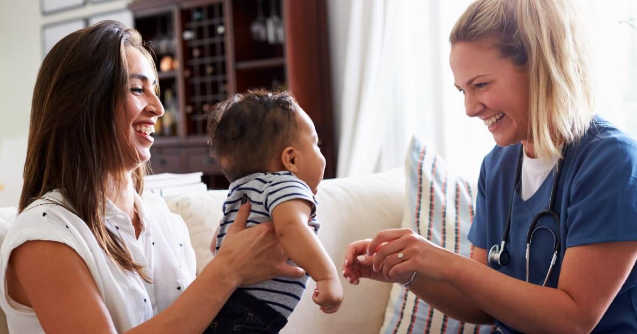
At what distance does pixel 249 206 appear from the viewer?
4.08 feet

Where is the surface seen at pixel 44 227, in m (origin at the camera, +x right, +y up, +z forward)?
(-0.50, -0.11, 1.09)

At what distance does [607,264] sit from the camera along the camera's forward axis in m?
1.18

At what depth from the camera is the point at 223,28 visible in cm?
402

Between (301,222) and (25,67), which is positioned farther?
(25,67)

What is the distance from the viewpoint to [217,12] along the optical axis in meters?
4.06

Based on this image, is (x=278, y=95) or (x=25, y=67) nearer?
(x=278, y=95)

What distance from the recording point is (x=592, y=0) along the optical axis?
2.24m

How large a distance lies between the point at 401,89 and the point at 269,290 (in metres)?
2.07

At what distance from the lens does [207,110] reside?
420 centimetres

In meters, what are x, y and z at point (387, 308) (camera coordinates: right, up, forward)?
(0.21, -0.44, 1.86)

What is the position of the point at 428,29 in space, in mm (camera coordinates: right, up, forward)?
(536, 673, 2951)

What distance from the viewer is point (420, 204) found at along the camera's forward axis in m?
1.91

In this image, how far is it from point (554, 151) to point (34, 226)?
1.05 metres

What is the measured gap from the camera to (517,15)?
1.30 meters

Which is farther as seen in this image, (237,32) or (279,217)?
(237,32)

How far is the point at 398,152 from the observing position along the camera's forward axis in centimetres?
315

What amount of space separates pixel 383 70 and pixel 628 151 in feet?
6.48

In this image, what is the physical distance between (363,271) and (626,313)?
56 cm

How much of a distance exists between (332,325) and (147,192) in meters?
0.66

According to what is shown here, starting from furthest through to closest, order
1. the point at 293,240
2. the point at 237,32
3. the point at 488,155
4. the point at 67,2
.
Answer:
the point at 67,2
the point at 237,32
the point at 488,155
the point at 293,240

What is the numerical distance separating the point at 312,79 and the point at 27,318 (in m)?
2.50

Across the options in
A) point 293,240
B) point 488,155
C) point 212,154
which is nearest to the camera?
point 293,240
